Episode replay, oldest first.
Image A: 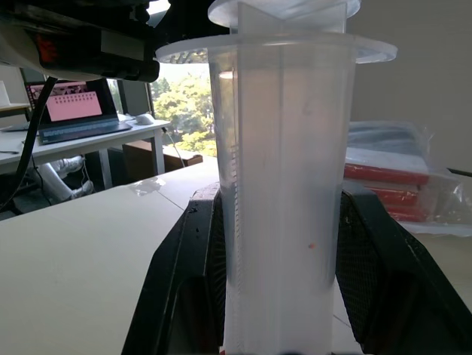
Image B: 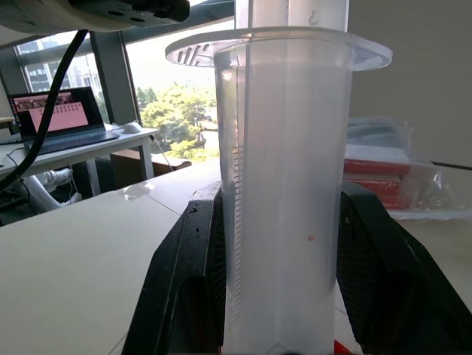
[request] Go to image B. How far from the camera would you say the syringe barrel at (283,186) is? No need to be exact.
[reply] Along the camera's viewing axis, the syringe barrel at (283,186) is 74 mm out.
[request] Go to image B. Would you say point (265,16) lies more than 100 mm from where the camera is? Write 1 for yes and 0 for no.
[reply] 0
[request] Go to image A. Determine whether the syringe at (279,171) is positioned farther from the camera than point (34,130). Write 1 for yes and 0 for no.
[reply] 0
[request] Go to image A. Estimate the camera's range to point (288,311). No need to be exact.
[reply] The depth at point (288,311) is 85 mm.
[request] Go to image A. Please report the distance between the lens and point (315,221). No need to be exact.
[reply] The camera sees point (315,221) at a depth of 76 mm.
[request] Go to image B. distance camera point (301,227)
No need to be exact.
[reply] The picture puts point (301,227) at a depth of 75 mm.
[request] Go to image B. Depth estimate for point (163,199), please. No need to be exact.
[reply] Point (163,199) sits 533 mm from the camera.
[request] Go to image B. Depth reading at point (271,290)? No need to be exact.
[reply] The camera sees point (271,290) at a depth of 81 mm.
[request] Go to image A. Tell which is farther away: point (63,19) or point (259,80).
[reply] Of point (63,19) and point (259,80), the one sitting further away is point (63,19).
